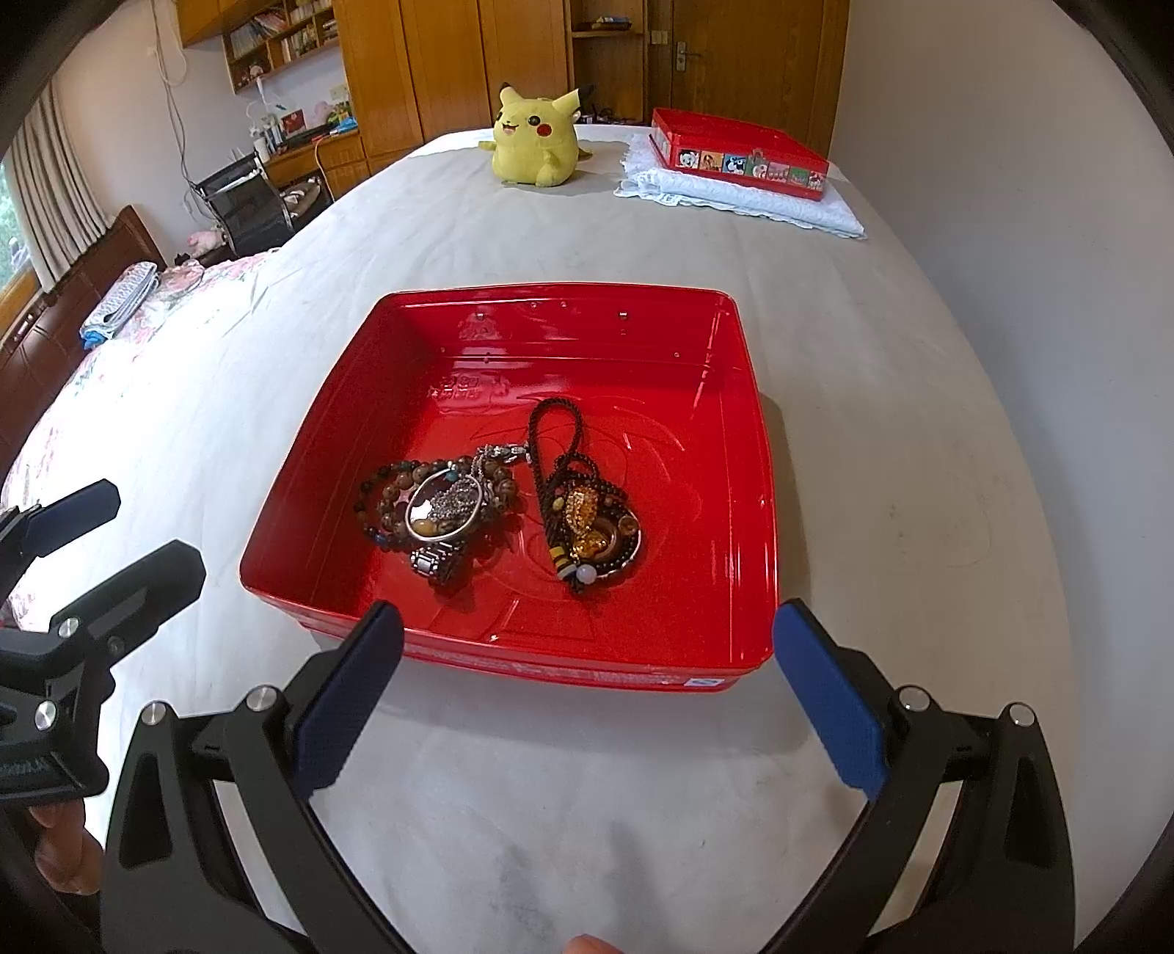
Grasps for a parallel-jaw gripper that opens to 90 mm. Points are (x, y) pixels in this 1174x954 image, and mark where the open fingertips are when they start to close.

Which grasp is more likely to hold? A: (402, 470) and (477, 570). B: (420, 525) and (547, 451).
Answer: A

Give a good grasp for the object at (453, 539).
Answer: [[401, 467], [495, 547]]

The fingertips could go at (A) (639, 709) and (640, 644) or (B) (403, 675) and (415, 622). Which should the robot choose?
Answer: A

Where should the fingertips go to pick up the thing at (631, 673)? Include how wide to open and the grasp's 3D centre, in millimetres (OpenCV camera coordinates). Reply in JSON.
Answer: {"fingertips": [[583, 701], [587, 641]], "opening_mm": 26, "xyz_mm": [-2, 79, 176]}

